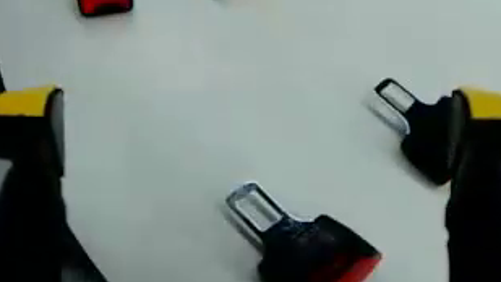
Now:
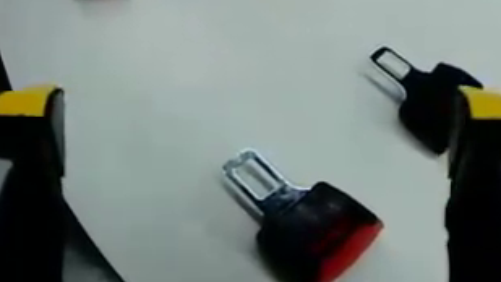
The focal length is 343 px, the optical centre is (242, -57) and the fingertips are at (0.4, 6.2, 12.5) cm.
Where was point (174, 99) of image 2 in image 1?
[177, 125]
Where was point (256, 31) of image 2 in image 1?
[261, 58]
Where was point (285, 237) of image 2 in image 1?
[286, 267]
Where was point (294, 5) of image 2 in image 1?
[298, 31]
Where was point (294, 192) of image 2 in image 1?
[296, 224]
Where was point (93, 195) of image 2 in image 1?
[92, 219]
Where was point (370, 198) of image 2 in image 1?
[369, 230]
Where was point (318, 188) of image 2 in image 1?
[320, 221]
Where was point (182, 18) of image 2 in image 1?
[186, 42]
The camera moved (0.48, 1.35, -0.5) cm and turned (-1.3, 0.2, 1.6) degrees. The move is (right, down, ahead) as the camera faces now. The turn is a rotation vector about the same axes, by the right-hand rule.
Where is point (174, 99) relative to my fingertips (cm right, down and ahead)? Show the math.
Match in image 1: (177, 125)
Lens distortion: too large to triangulate
Depth by eye ≈ 20.5 cm
Right of the camera ≈ -4.4 cm
Down from the camera ≈ 10.2 cm
From the fingertips = (right, down, depth) - fingertips = (-4.4, 10.2, 20.5) - (0.4, 6.2, 12.5) = (-4.8, 4.0, 8.0) cm
Between the fingers? no
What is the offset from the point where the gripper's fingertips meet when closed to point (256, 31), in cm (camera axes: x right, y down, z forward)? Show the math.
Match in image 1: (261, 58)
Lens distortion: too large to triangulate
Depth by eye ≈ 25.8 cm
Right of the camera = (x - centre x) * depth / focal length = (256 - 242) * 25.8 / 343 = 1.1 cm
Down from the camera = (y - centre y) * depth / focal length = (31 - (-57)) * 25.8 / 343 = 6.6 cm
From the fingertips = (right, down, depth) - fingertips = (1.1, 6.6, 25.8) - (0.4, 6.2, 12.5) = (0.7, 0.4, 13.3) cm
Between the fingers? no
